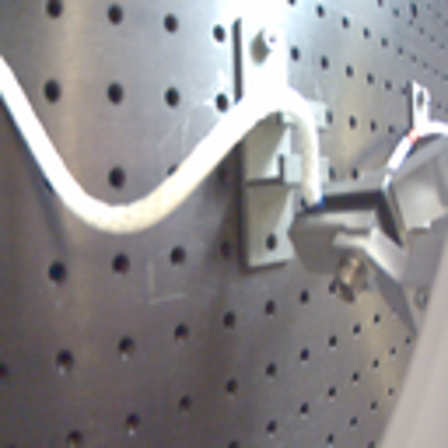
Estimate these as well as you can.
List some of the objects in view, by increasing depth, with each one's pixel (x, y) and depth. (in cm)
1. metal pegboard: [162, 337], 14.0 cm
2. grey metal bracket: [271, 173], 16.6 cm

